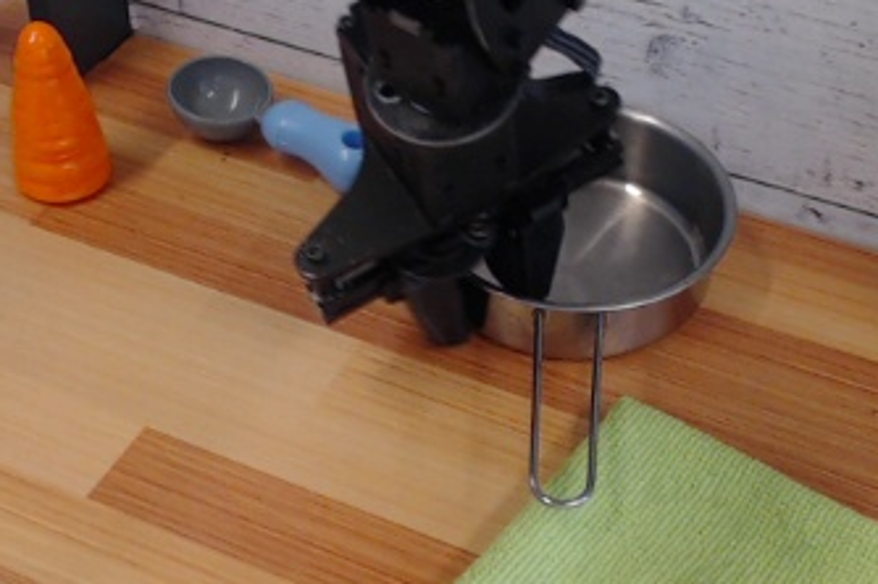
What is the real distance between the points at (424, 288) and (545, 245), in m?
0.04
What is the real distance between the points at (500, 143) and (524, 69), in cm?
3.5
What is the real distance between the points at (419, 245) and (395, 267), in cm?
0.9
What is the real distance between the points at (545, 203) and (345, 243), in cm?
6.0
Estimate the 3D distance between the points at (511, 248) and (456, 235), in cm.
3.4
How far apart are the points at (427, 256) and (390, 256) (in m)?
0.01
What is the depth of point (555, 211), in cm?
45.8
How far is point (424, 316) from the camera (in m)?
0.46
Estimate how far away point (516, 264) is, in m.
0.49
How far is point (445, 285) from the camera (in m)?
0.46
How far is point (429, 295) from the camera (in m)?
0.46
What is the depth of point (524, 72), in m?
0.39
